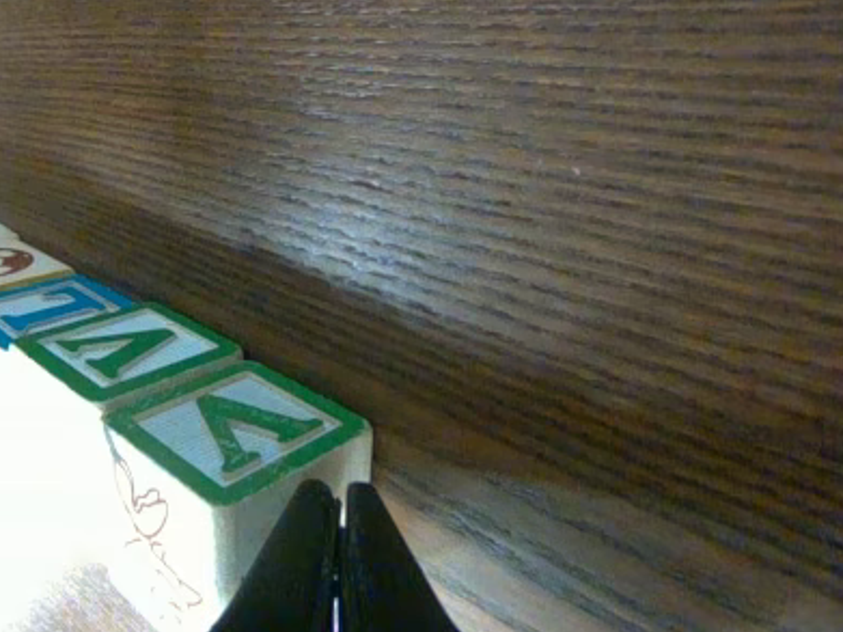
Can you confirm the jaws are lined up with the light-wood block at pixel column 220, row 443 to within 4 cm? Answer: yes
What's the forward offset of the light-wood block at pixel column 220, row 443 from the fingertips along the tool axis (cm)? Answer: ~0.6 cm
